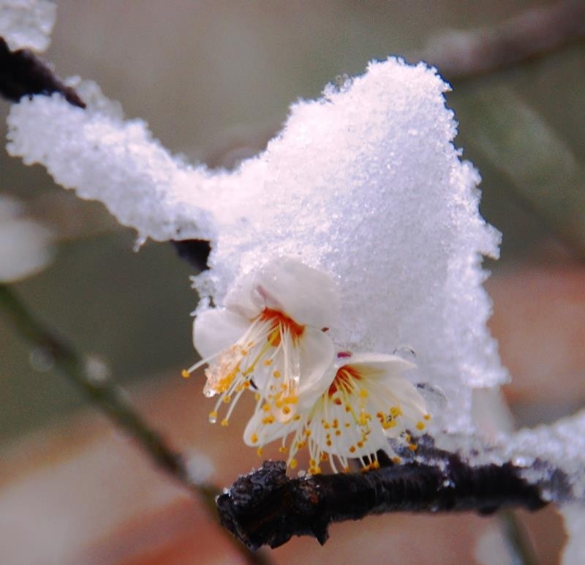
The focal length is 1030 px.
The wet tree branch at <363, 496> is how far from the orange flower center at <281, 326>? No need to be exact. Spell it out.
Three centimetres

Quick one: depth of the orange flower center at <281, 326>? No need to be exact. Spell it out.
Fourteen centimetres

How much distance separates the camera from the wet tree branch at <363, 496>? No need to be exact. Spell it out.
Thirteen centimetres

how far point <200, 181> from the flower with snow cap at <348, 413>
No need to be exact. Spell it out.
Four centimetres

